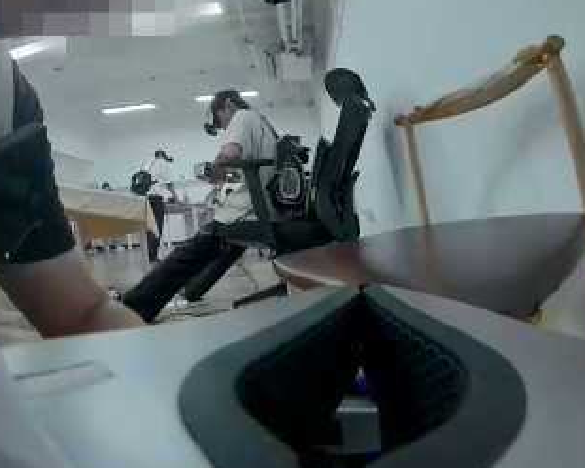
Looking at the office chair seen at (319, 176) and the point at (257, 29), what sits nearer the lens is the office chair seen at (319, 176).
The actual distance between the point at (493, 2) and the office chair seen at (319, 176) is close to 0.94 m.
In the real scene, the point at (570, 231) and the wooden backrest seen at (499, 97) are separated by 0.31 m, point to point.
Relative to the camera, the wooden backrest seen at (499, 97) sits at a depth of 0.38 m.
Looking at the point at (576, 191) and the point at (174, 212), what sits nearer the lens is the point at (576, 191).
The point at (576, 191) lies at a distance from the point at (204, 51) of about 5.52 m.
The point at (570, 231) appears at a camera distance of 0.23 m.
